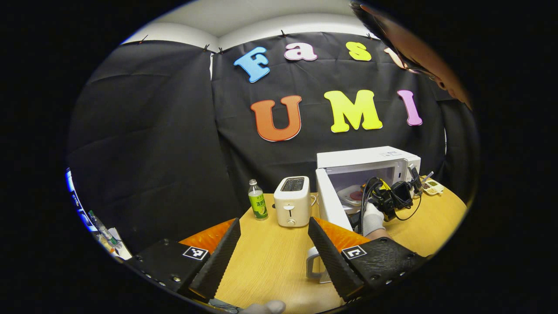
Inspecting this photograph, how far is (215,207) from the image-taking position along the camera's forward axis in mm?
752

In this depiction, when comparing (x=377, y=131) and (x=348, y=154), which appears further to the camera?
(x=377, y=131)

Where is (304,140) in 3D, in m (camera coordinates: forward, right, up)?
(0.785, 0.160, 0.121)

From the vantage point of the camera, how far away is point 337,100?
28.04 inches

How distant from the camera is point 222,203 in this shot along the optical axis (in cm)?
79.2

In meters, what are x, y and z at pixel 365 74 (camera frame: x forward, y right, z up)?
(0.622, 0.585, 0.637)

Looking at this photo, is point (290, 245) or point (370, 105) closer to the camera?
point (290, 245)

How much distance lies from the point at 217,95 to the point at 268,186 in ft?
2.470

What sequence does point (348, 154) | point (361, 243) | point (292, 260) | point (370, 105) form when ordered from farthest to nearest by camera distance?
point (370, 105) > point (348, 154) > point (292, 260) > point (361, 243)

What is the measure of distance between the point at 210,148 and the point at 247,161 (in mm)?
245

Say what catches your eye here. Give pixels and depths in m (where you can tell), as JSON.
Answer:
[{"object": "white microwave", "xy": [368, 157], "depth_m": 0.455}, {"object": "wooden table", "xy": [270, 261], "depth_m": 0.307}, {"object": "white mug", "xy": [310, 254]}, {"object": "white toaster", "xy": [291, 200], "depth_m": 0.432}, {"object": "green bottle", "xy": [258, 200], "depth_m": 0.511}]

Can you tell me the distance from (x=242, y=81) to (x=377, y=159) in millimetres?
905

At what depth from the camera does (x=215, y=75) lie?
0.739m

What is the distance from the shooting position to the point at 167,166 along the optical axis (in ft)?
1.797

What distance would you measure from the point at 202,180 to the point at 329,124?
82.1 centimetres

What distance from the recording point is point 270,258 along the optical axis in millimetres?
318

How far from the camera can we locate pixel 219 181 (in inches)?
30.97

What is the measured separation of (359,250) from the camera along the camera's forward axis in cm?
6.1
